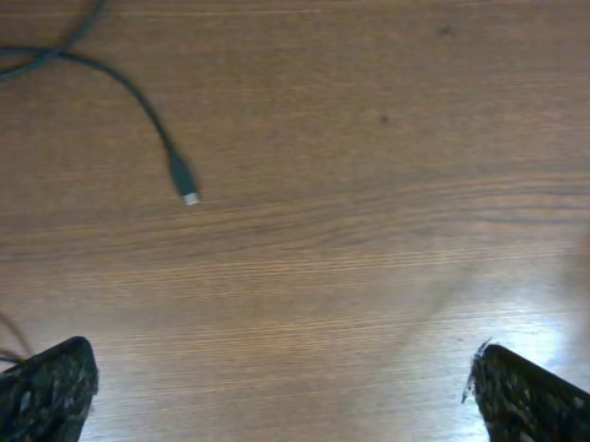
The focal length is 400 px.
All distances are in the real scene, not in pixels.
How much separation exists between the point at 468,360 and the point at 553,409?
0.26 metres

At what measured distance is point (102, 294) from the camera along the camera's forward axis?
290 millimetres

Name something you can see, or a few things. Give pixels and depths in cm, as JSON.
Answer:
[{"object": "small plug", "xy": [188, 197], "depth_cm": 28.7}]

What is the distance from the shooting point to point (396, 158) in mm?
294

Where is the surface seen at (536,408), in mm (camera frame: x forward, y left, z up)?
(75, -46, -36)

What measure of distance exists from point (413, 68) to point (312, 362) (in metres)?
0.23

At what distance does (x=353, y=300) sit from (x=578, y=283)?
0.18 meters

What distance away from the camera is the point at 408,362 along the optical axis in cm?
30.4

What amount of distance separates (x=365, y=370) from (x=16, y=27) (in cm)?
35.4

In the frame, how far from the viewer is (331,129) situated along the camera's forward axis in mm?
291

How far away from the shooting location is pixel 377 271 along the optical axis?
298 mm

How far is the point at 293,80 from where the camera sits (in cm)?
28.8

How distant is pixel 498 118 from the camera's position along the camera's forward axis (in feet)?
0.97

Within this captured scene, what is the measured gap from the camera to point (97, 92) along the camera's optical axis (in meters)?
0.28

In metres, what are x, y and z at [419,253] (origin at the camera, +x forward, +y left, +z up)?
(0.299, -0.093, -0.024)
